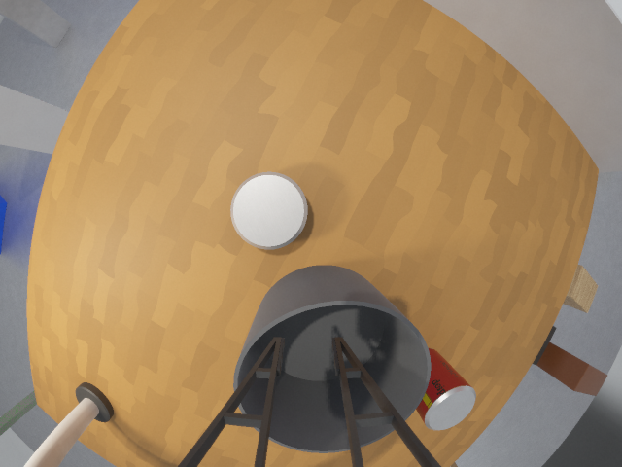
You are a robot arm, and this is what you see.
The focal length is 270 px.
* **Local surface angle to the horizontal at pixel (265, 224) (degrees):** 0
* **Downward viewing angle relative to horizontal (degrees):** 84
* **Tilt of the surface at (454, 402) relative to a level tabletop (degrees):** 0
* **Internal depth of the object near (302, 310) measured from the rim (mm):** 130
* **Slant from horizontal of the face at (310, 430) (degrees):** 90
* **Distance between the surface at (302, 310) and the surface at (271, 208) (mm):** 128
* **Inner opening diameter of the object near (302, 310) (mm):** 170
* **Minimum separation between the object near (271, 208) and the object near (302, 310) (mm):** 36
